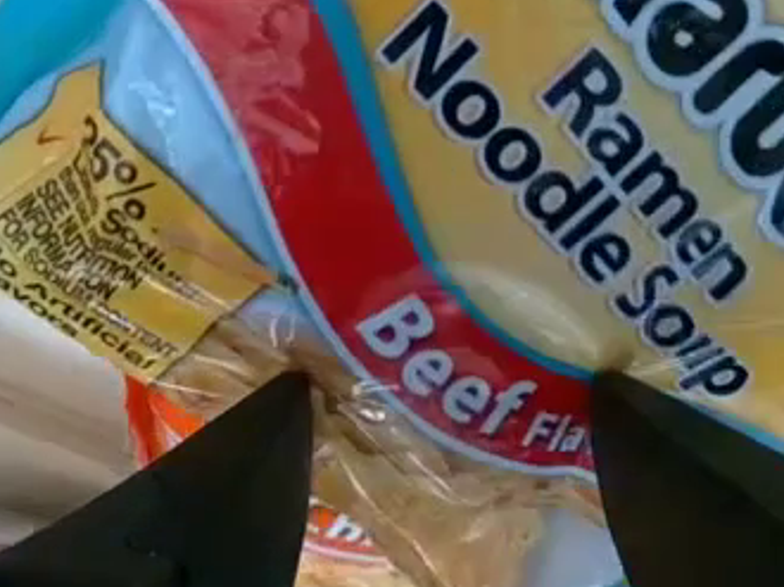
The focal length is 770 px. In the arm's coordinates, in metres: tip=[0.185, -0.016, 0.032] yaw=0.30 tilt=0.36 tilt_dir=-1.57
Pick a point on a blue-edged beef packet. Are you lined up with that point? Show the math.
Blue-edged beef packet: pixel (637, 153)
Going straight down, the gripper lands at: (460, 408)
Error right in the image ≈ 0.017 m
Error up in the image ≈ 0.039 m
Image right, in the arm's axes = (cos(yaw), sin(yaw)) = (cos(0.30), sin(0.30)) = (0.955, 0.296)
Image up, in the arm's axes = (-sin(yaw), cos(yaw)) = (-0.296, 0.955)
Move = error right * image right + error up * image up = 0.017 * (0.955, 0.296) + 0.039 * (-0.296, 0.955) = (0.005, 0.042) m
New position = tip + move = (0.185, -0.016) + (0.005, 0.042) = (0.190, 0.026) m
Distance to move = sqrt(0.005^2 + 0.042^2) = 0.042 m
Lined up (within 0.02 m)? 0.042 >= 0.02, so no
